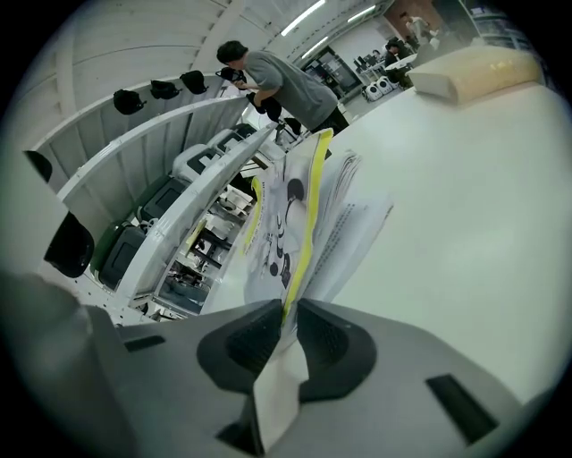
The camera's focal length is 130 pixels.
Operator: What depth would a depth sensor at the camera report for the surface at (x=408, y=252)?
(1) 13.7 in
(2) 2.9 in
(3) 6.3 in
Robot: 2
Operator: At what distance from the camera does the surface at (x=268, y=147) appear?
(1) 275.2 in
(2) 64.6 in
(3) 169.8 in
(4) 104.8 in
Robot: 2
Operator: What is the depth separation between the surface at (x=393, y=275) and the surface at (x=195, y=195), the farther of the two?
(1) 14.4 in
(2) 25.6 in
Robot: 1
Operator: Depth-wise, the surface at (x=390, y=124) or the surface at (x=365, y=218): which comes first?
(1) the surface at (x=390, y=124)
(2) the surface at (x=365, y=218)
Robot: 2
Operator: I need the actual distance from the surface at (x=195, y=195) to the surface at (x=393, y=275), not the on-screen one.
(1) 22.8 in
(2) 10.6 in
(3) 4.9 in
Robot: 1
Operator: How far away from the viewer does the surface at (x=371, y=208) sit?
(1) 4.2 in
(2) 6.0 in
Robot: 1
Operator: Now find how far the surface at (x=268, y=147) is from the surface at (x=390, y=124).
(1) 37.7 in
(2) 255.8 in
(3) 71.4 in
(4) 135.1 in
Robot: 3
